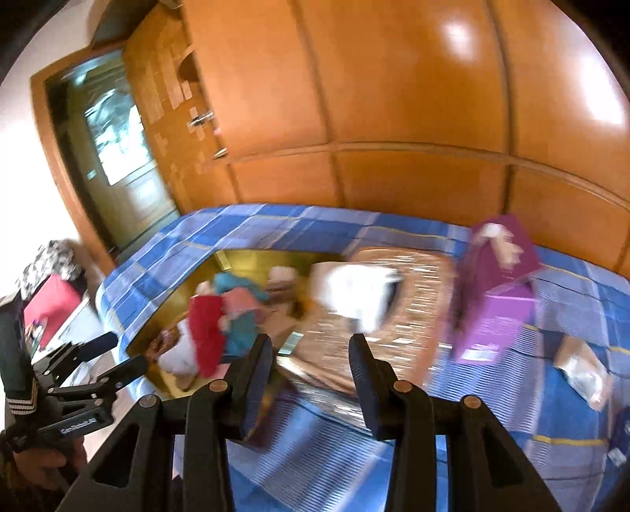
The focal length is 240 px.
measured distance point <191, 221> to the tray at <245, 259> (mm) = 499
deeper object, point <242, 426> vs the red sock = red sock
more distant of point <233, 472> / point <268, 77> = point <268, 77>
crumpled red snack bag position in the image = Crumpled red snack bag not visible
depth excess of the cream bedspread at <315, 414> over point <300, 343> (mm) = Not in view
